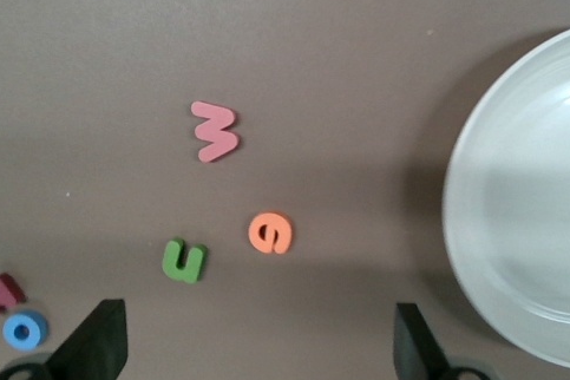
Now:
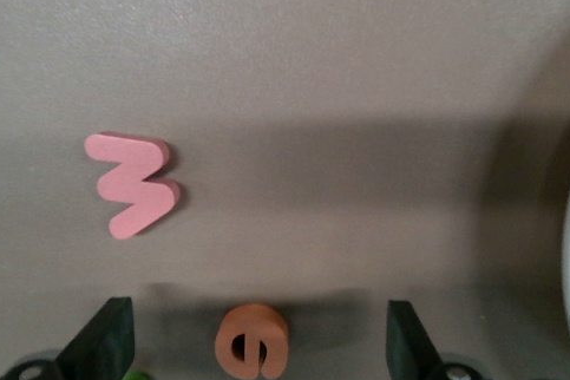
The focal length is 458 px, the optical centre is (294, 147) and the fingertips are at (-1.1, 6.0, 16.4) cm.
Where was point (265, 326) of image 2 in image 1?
[280, 222]
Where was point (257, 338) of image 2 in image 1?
[274, 228]
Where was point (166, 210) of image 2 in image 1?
[231, 148]
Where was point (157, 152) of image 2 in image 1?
[230, 115]
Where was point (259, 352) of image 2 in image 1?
[274, 236]
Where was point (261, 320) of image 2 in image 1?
[278, 217]
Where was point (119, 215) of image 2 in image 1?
[204, 148]
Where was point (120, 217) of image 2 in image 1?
[205, 150]
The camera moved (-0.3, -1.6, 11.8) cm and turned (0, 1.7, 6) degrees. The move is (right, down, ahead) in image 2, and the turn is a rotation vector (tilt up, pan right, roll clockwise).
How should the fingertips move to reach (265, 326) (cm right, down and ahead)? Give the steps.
In image 1: (280, 222)
Lens distortion: small
Corrected for the turn = (280, 222) rotated by (0, -1.7, -6) degrees = (274, 224)
Parallax in y = 224 - 326 = -102 px
Pixels from centre = 224 - 147 = 77 px
Depth = (focal length * move down - pixels from centre * move ahead) / parallax = (458 * (-1.6) - 77 * 11.8) / (-102) = (-732.8 - 908.6) / (-102) = -1641.4 / (-102) = 16.1 cm
Right of the camera = (x - centre x) * depth / focal length = (265 - 294) * 16.1 / 458 = -1.0 cm
Down from the camera = (y - centre y) * depth / focal length = (326 - 147) * 16.1 / 458 = 6.3 cm
Offset = (right, down, depth) - fingertips = (-1.0, 6.3, 16.1) - (-1.1, 6.0, 16.4) = (0.1, 0.3, -0.3) cm
Between the fingers? yes
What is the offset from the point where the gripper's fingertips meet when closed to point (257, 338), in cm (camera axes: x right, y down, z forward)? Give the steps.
In image 1: (274, 228)
Lens distortion: small
Corrected for the turn = (274, 228) rotated by (0, -1.7, -6) degrees = (269, 230)
Parallax in y = 230 - 338 = -108 px
Pixels from centre = 230 - 147 = 83 px
Depth = (focal length * move down - pixels from centre * move ahead) / parallax = (458 * (-1.6) - 83 * 11.8) / (-108) = (-732.8 - 979.4) / (-108) = -1712.2 / (-108) = 15.9 cm
Right of the camera = (x - centre x) * depth / focal length = (257 - 294) * 15.9 / 458 = -1.3 cm
Down from the camera = (y - centre y) * depth / focal length = (338 - 147) * 15.9 / 458 = 6.6 cm
Offset = (right, down, depth) - fingertips = (-1.3, 6.6, 15.9) - (-1.1, 6.0, 16.4) = (-0.2, 0.6, -0.5) cm
Between the fingers? yes
